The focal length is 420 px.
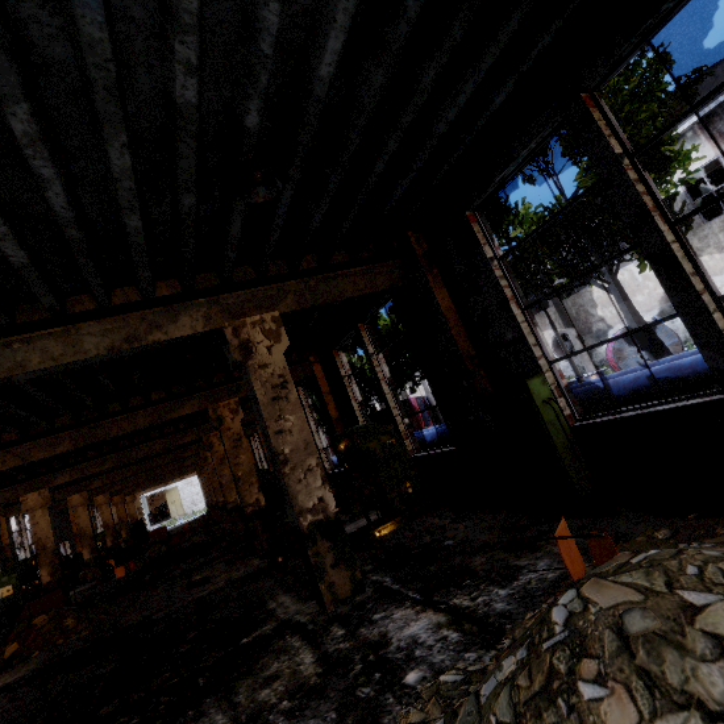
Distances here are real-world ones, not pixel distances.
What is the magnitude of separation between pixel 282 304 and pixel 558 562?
4673mm

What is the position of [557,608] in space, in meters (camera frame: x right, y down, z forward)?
(1.10, 1.39, 2.51)

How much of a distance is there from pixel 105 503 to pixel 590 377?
26.4 m

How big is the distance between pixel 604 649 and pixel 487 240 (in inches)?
193

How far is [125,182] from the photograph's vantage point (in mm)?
3418

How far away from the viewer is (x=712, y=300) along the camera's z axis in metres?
3.88

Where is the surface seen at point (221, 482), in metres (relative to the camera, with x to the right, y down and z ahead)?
(-5.44, 4.59, 16.23)

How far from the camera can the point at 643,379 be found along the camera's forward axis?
6.67 m

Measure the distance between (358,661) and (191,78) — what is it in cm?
491

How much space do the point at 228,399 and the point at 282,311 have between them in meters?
6.01

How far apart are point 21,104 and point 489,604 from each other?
17.4ft

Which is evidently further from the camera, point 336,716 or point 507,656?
point 336,716

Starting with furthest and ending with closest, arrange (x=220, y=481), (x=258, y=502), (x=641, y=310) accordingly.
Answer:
(x=641, y=310) > (x=220, y=481) > (x=258, y=502)

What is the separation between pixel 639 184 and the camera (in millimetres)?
4041

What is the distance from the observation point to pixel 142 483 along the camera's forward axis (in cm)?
3082

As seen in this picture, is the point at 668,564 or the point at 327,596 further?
the point at 327,596

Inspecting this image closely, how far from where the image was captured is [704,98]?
349 centimetres

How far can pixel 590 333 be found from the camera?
28.6 metres

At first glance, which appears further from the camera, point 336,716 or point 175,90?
point 336,716

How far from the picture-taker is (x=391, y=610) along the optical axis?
4704 mm

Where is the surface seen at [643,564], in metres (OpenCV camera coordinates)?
(1.54, 1.11, 2.46)

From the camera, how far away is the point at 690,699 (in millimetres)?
1731

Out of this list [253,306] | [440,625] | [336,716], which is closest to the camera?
[336,716]
